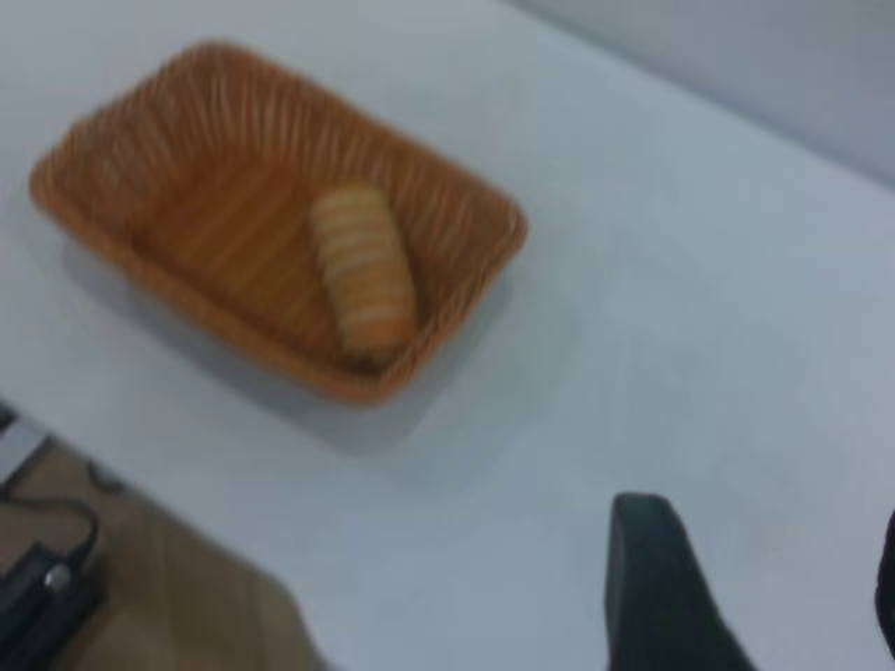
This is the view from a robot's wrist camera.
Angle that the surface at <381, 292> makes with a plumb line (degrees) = 88
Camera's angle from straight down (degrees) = 30
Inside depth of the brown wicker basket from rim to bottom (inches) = 3.3
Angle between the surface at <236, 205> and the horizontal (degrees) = 0
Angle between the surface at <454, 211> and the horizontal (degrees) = 70
